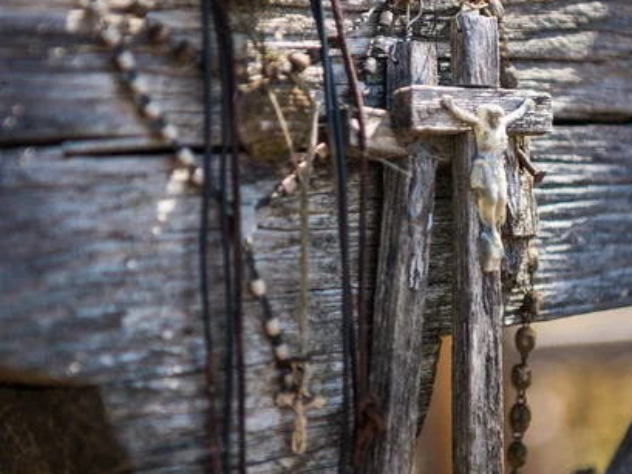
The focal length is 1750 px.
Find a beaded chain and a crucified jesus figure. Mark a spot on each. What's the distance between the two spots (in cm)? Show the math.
Beaded chain: pixel (124, 59), depth ≈ 43.0 cm
Crucified jesus figure: pixel (489, 172), depth ≈ 47.1 cm
Offset across the image ≈ 9.7 cm
Depth offset = 47.1 − 43.0 = 4.1 cm
Distance = √(offset across the image² + depth offset²) = √(9.7² + 4.1²) = 10.5 cm
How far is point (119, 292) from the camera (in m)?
0.43
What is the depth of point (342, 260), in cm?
45.1
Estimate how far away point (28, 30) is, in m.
0.42
